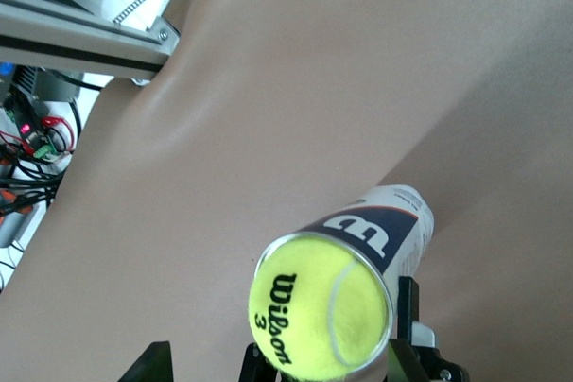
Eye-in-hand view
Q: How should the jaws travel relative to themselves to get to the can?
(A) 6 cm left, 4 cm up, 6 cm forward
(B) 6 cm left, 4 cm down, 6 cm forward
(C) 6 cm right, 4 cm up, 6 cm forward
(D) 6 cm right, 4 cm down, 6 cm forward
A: C
